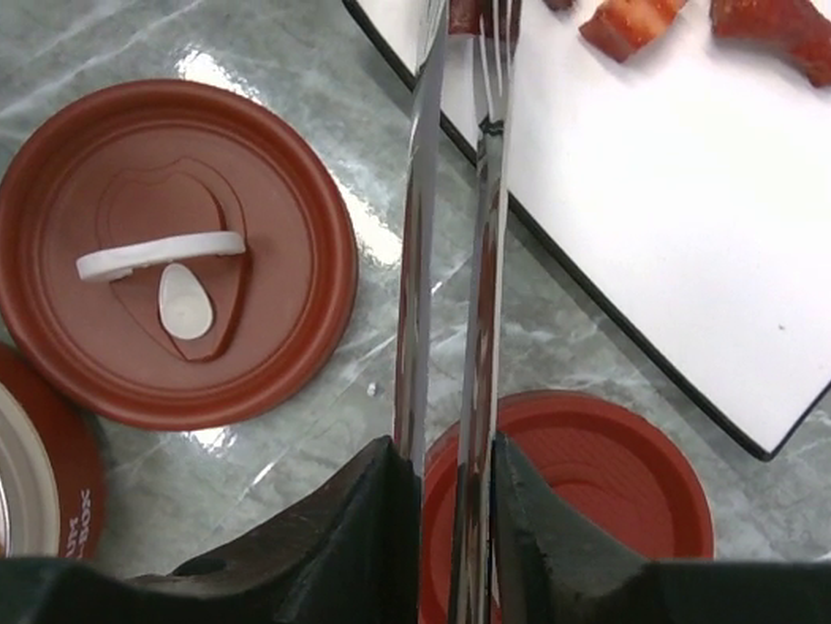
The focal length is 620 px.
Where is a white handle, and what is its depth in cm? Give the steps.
Position in the image: (108, 265)
Edge pixels: (77, 271), (241, 236)
Span in pixels = √((241 - 77)² + (271 - 236)²) = 168 px
Actual span ≈ 4.6 cm
Depth = focal length × actual span / span in pixels = 620 × 4.6 / 168 = 17.0 cm
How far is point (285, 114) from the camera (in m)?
0.219
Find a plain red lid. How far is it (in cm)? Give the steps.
Position in the image: (151, 159)
Edge pixels: (173, 81), (173, 428)
Span in pixels = 428 - 81 = 347 px
Actual span ≈ 11.1 cm
Depth = focal length × actual span / span in pixels = 620 × 11.1 / 347 = 19.8 cm
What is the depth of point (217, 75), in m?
0.216
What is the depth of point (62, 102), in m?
0.210
